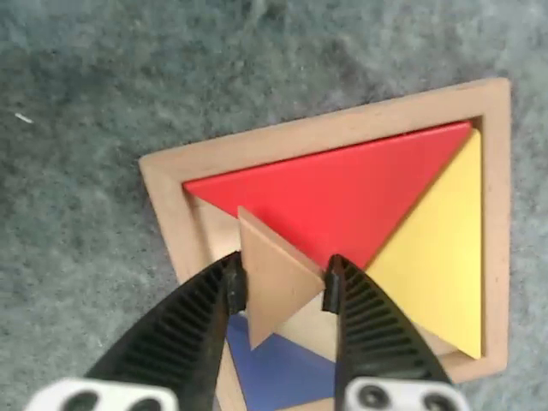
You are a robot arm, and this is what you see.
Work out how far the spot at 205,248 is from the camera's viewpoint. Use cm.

13.6 cm.

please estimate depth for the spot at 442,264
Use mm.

I'd say 148 mm.

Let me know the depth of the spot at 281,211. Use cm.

It's roughly 13.3 cm from the lens.

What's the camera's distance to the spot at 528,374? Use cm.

Estimated at 18.2 cm.

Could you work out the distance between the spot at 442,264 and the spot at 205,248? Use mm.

Looks like 89 mm.

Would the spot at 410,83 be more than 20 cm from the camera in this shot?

No

